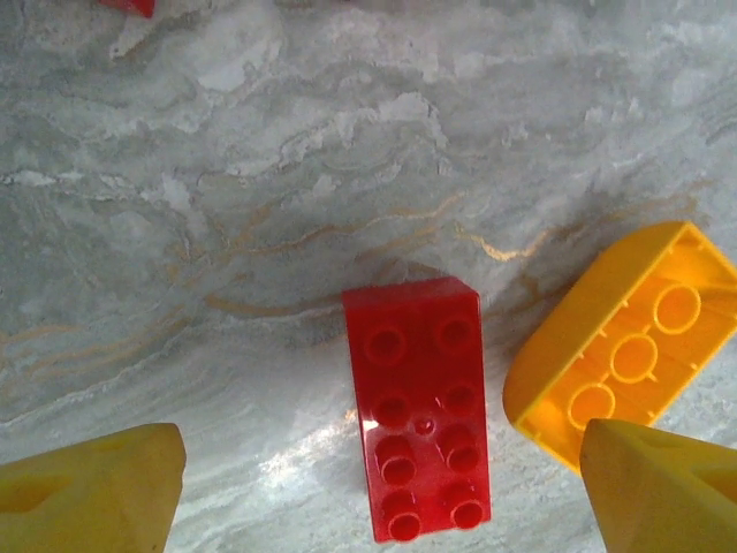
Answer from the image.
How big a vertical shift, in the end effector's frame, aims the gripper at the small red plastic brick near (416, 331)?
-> 1.6 cm up
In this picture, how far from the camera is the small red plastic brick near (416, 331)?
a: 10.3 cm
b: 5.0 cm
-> a: 10.3 cm
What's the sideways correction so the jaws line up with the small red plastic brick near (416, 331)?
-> 0.8 cm to the right
